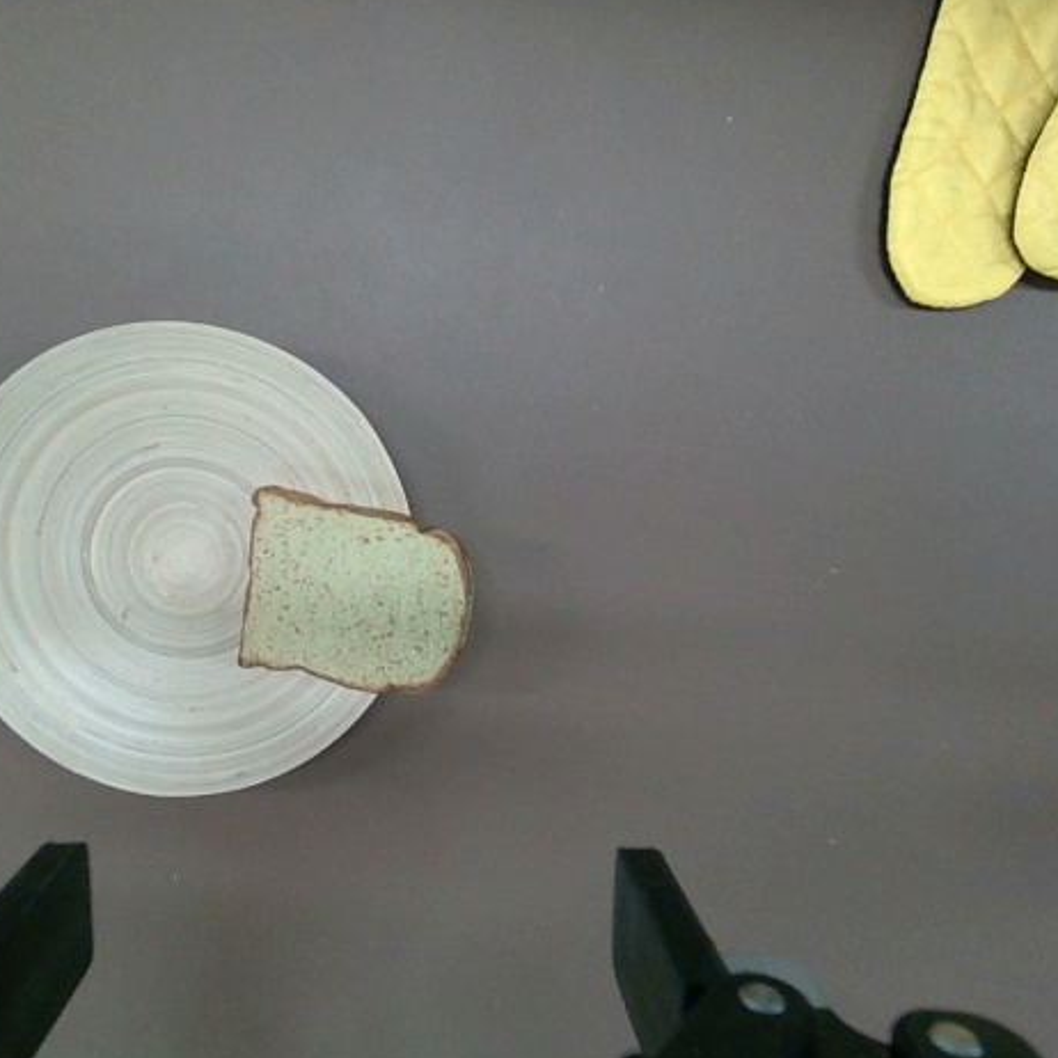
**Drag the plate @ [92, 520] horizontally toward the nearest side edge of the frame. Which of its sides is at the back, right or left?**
right

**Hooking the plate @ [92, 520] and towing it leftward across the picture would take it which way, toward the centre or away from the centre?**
away from the centre

